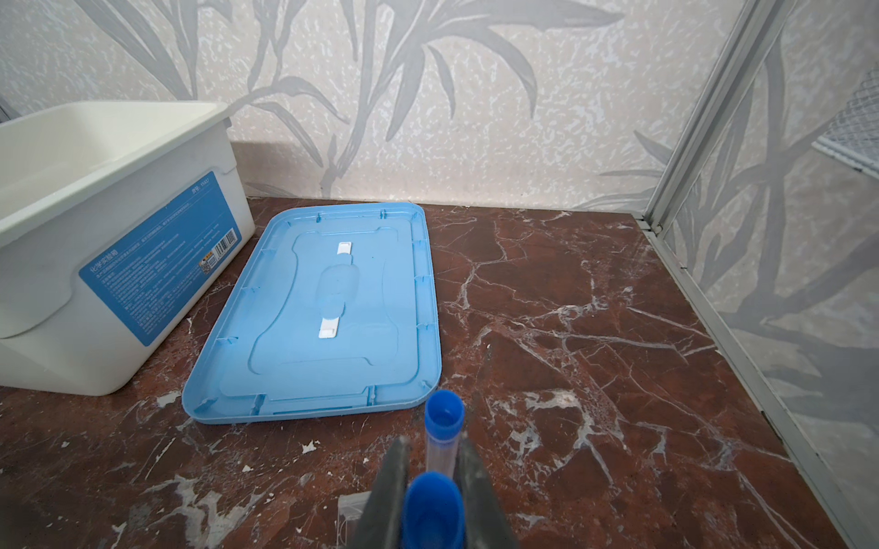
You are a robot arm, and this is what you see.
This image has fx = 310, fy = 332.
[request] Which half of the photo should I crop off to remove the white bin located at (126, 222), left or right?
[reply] left
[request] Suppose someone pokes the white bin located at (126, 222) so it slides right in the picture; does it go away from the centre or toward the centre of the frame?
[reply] toward the centre
